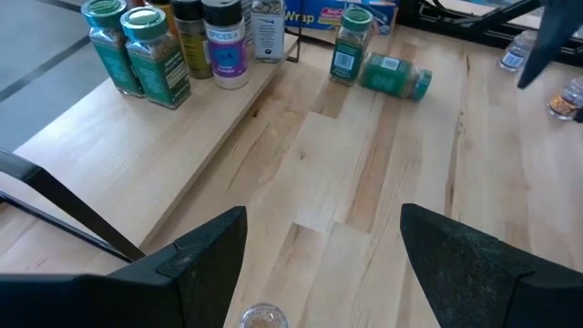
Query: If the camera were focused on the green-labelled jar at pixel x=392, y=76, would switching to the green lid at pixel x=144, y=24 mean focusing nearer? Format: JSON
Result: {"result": "yes"}
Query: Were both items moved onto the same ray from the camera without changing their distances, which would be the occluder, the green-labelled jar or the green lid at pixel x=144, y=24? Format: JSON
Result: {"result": "the green lid"}
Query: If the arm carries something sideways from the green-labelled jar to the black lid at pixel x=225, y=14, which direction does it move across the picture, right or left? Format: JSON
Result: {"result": "left"}
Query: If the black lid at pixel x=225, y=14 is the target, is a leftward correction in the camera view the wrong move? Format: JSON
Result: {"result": "no"}
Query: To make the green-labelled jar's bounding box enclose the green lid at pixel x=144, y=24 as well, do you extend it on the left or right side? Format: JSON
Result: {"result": "left"}
